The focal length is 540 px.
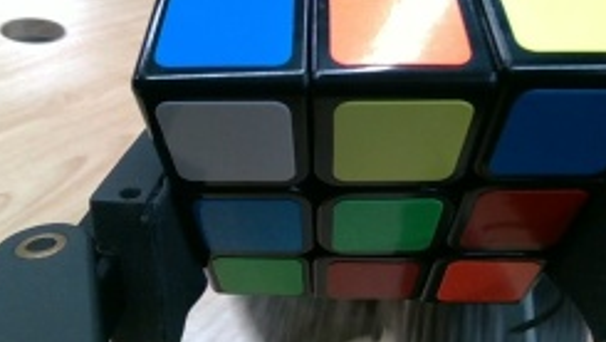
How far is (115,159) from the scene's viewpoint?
1.098 feet

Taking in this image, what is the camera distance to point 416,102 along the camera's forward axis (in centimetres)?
6.5

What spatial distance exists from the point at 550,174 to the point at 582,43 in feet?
0.067

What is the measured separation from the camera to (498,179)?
7.7cm

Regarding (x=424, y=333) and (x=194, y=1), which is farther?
(x=424, y=333)

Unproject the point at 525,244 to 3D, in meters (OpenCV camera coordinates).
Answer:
(0.037, 0.012, 0.091)

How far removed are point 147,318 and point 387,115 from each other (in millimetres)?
46

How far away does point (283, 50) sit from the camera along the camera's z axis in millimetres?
65

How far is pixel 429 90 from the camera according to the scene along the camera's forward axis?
0.064 m

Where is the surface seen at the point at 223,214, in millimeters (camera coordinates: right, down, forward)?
(-12, 7, 85)

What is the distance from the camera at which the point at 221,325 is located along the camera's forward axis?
0.841ft

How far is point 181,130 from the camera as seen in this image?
0.070m

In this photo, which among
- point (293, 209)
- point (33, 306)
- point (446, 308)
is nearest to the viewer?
point (33, 306)

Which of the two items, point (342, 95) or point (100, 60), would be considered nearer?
point (342, 95)

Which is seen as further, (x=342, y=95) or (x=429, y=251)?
(x=429, y=251)

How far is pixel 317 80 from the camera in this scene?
0.063m

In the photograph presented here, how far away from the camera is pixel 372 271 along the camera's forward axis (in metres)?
0.098

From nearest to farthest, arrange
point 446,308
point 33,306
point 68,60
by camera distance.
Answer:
1. point 33,306
2. point 446,308
3. point 68,60

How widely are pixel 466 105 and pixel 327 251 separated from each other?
38 mm

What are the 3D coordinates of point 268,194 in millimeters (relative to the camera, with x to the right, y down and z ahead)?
(-5, 3, 81)

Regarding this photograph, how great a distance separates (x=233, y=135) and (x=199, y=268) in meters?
0.035
